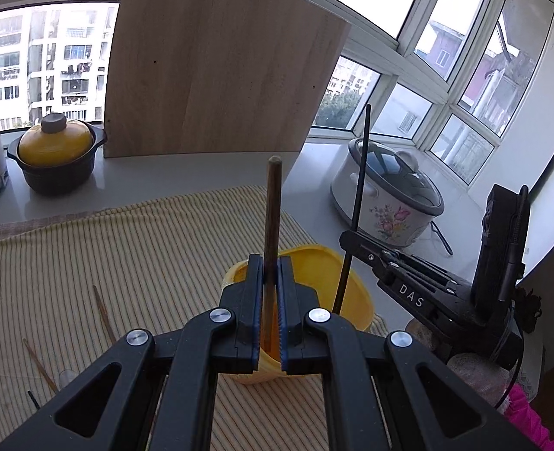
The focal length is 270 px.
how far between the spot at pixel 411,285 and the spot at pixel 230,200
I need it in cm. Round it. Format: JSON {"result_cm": 40}
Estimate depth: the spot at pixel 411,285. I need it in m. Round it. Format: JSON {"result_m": 0.15}
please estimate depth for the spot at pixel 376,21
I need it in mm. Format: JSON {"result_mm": 673}
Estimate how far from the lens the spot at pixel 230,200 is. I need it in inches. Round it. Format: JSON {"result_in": 20}
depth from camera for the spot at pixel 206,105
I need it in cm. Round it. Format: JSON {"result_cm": 51}
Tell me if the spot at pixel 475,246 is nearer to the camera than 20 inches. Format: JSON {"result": false}
